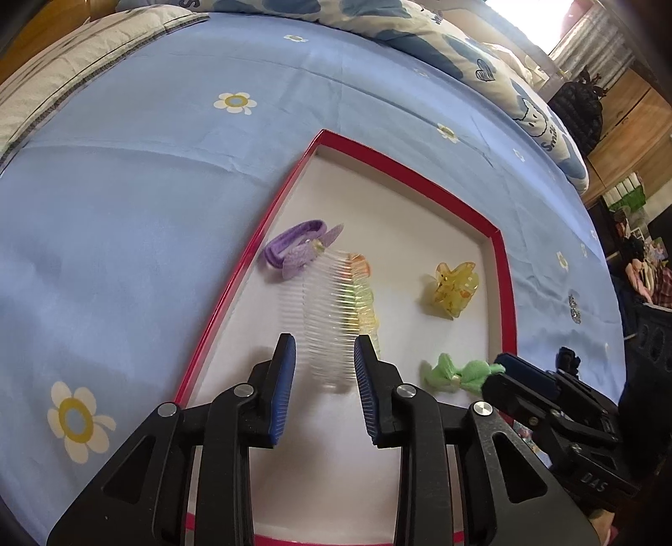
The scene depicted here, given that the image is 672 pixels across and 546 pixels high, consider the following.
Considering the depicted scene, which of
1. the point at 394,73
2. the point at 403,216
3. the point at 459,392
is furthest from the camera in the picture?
the point at 394,73

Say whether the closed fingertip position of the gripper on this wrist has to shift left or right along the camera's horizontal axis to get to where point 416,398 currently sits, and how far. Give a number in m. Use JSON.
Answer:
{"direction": "right", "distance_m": 0.029}

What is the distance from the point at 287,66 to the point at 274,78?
0.052m

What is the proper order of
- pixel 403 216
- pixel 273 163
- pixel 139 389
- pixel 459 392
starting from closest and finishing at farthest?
pixel 139 389
pixel 459 392
pixel 273 163
pixel 403 216

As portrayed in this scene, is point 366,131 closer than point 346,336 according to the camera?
No

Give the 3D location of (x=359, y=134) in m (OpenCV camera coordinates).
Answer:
(0.039, -0.157, 0.253)

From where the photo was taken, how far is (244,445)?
6.0 centimetres

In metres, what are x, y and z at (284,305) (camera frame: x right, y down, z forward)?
(-0.023, 0.017, 0.150)

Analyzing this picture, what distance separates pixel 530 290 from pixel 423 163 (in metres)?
0.210

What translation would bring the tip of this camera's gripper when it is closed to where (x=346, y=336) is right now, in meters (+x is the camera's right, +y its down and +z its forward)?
(0.013, 0.000, 0.017)

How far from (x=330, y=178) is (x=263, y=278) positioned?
11.0cm

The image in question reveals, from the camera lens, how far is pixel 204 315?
13.3cm

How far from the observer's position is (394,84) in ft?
1.180

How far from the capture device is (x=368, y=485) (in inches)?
4.56

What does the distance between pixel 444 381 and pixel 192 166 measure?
24.1cm

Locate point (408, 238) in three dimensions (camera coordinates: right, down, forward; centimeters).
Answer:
(7.1, -3.2, 20.9)

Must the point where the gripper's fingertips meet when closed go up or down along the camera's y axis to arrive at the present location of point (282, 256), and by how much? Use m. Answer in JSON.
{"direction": "up", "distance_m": 0.046}

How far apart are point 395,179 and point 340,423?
20.7 cm

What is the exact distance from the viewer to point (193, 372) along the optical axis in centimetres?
9.8

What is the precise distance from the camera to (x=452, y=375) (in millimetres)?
146

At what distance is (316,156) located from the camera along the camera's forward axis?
21.6 centimetres

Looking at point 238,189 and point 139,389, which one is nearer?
point 139,389

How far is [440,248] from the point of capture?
0.219m

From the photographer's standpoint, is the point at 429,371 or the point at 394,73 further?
the point at 394,73

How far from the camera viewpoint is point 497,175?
0.342 metres

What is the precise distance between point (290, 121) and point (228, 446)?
26.5 cm

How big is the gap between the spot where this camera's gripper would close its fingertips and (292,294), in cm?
3.9
